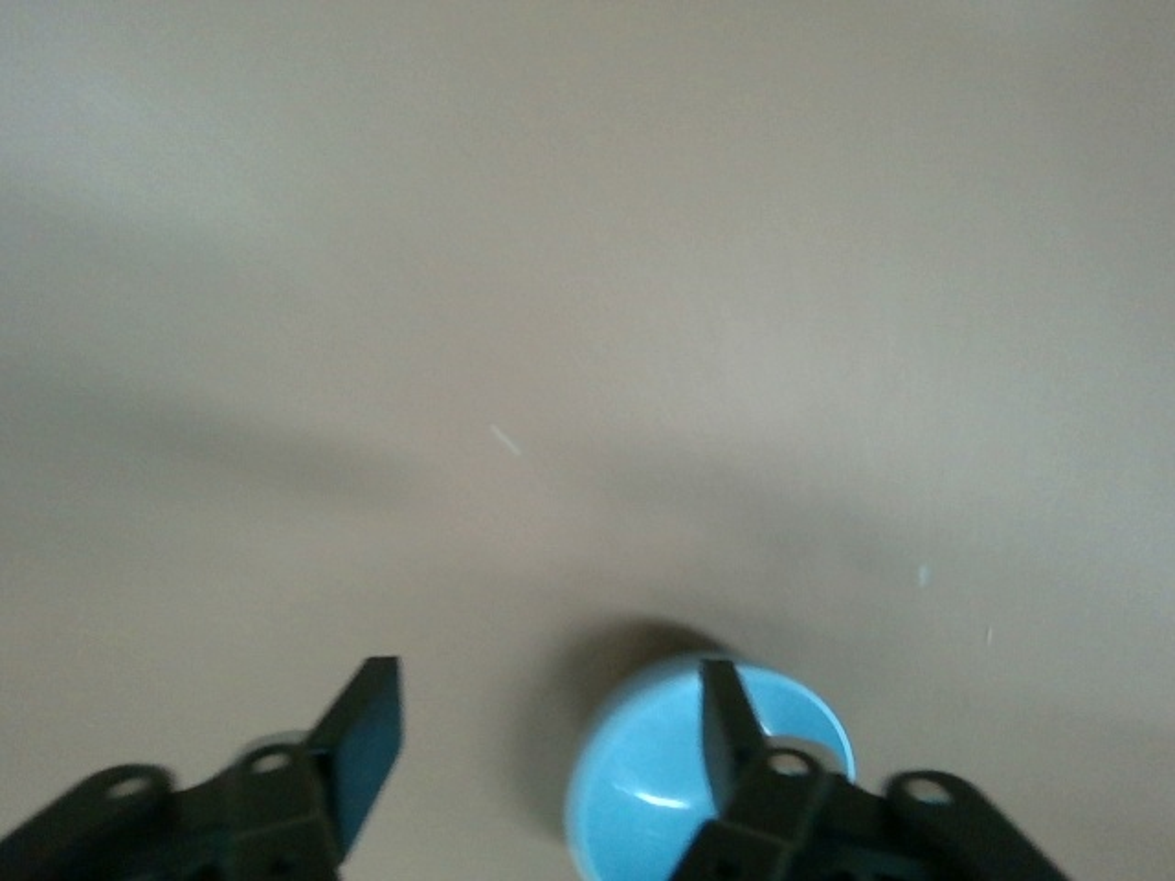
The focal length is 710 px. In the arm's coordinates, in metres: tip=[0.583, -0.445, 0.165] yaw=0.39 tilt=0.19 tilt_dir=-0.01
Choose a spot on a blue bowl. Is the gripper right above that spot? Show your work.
Blue bowl: pixel (637, 797)
Going straight down, the gripper lands at: (506, 522)
Gap right in the image ~ 0.057 m
Gap up in the image ~ -0.137 m
Image right, in the arm's axes = (cos(yaw), sin(yaw)) = (cos(0.39), sin(0.39)) = (0.925, 0.380)
Image up, in the arm's axes = (-sin(yaw), cos(yaw)) = (-0.380, 0.925)
Move = gap right * image right + gap up * image up = 0.057 * (0.925, 0.380) + (-0.137) * (-0.380, 0.925) = (0.105, -0.105) m
Goal = tip + move = (0.583, -0.445) + (0.105, -0.105) = (0.688, -0.550) m
Distance to move = sqrt(0.105**2 + (-0.105)**2) = 0.148 m
Lined up (within 0.02 m)? 0.148 >= 0.02, so no
